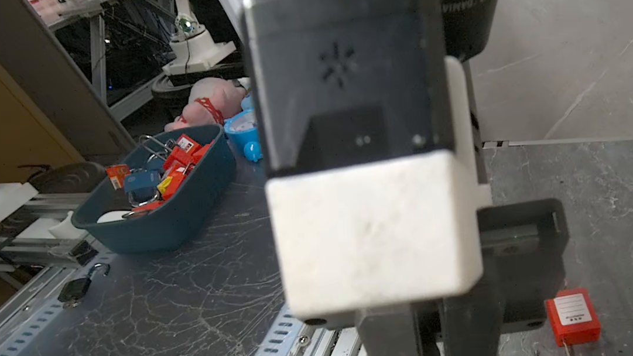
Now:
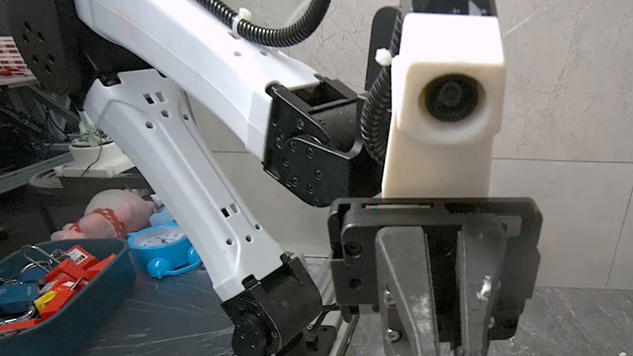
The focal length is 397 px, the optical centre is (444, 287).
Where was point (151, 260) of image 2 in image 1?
[246, 144]
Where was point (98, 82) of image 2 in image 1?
moved
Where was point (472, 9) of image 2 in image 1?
moved
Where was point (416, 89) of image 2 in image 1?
moved
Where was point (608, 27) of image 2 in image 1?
out of view
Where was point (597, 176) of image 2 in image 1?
out of view
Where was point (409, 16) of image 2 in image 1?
out of view
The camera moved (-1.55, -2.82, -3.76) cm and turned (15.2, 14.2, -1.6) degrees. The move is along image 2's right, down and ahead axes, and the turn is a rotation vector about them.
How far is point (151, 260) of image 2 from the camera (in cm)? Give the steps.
Match in image 1: (246, 144)
Lens distortion: small, but non-square pixels can throw off triangulation
Depth by eye ≈ 67.4 cm
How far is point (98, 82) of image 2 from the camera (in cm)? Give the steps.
Match in image 1: it moved, so can't triangulate
Depth by eye ≈ 32.1 cm
